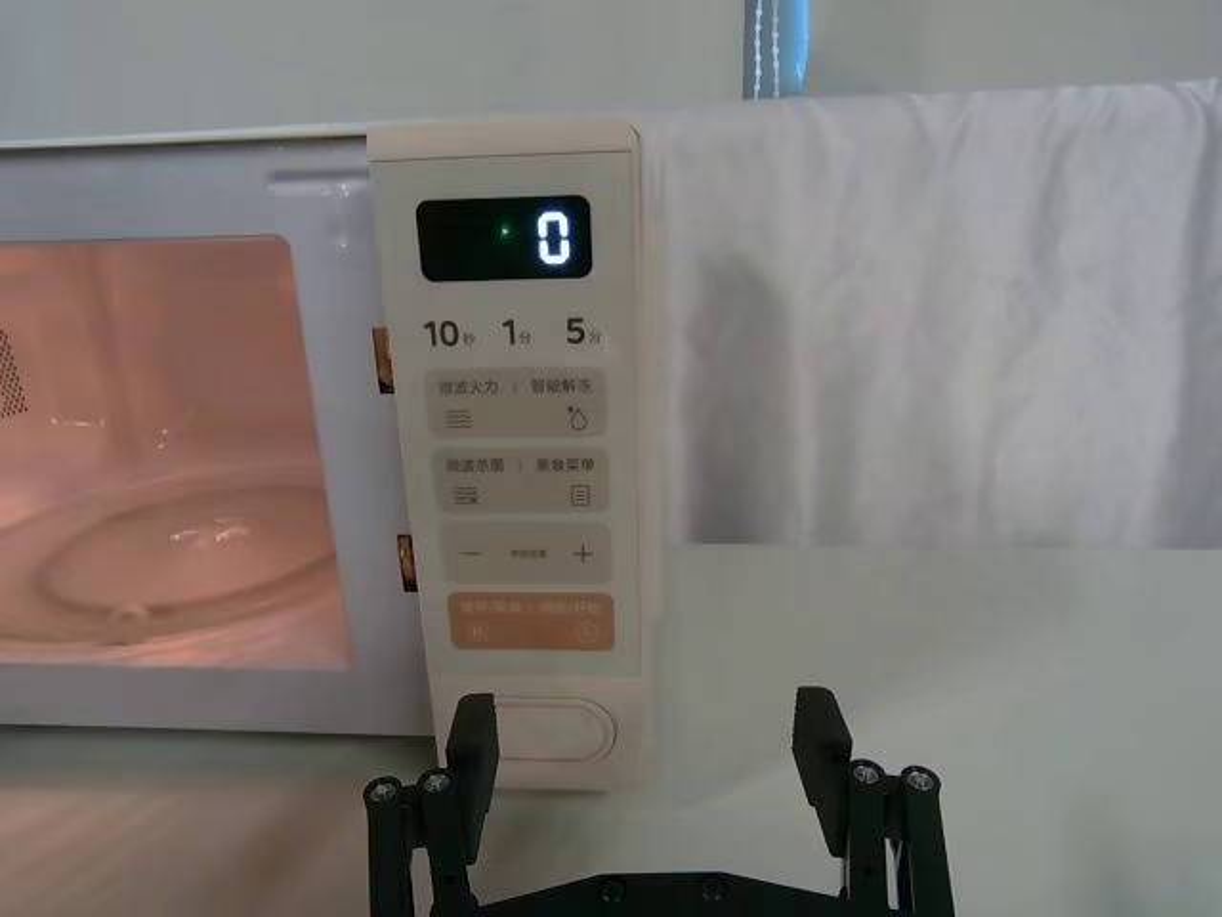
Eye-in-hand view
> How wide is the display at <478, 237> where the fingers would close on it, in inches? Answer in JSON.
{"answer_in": 0.9}
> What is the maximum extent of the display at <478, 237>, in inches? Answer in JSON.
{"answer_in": 2.1}
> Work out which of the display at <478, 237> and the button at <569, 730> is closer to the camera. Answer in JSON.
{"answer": "display"}
